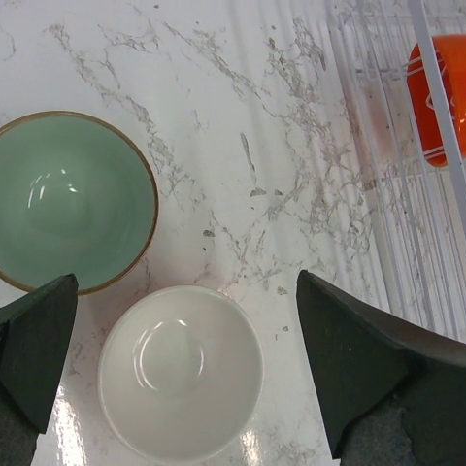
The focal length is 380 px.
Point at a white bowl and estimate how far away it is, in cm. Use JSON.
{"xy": [181, 364], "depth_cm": 29.8}
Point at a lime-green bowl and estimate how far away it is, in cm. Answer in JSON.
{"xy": [60, 194], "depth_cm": 27.8}
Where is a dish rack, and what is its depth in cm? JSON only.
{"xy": [433, 214], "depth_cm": 40.1}
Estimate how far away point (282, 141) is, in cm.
36.3
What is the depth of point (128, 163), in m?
0.264
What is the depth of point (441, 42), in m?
0.298
